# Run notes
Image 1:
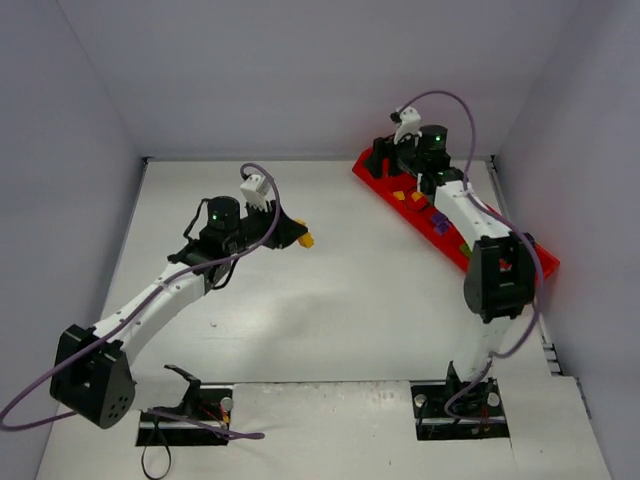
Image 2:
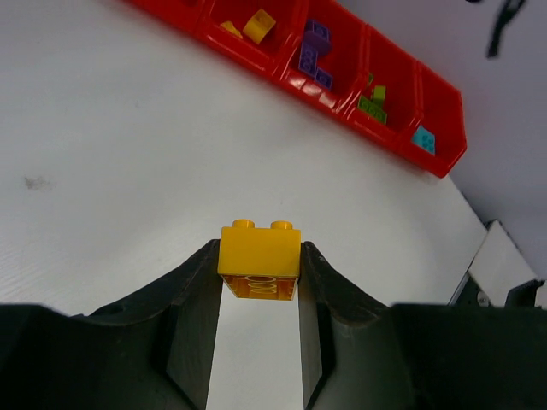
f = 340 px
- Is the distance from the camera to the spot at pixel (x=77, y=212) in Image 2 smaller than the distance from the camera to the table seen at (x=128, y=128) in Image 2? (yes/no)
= Yes.
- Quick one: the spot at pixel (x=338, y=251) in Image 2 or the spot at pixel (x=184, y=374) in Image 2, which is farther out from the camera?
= spot at pixel (x=338, y=251) in Image 2
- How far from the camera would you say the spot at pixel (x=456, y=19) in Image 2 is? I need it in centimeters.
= 58.1
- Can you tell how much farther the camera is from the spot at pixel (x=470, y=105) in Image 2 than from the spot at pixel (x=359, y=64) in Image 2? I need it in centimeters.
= 12.9
